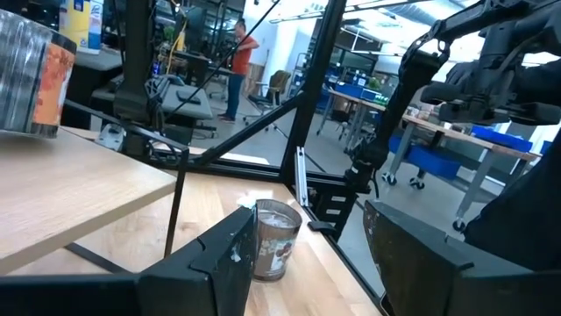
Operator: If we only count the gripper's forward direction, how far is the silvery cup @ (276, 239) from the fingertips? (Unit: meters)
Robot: 0.213
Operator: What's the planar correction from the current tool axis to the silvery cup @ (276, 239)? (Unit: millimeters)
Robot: left 19, down 164
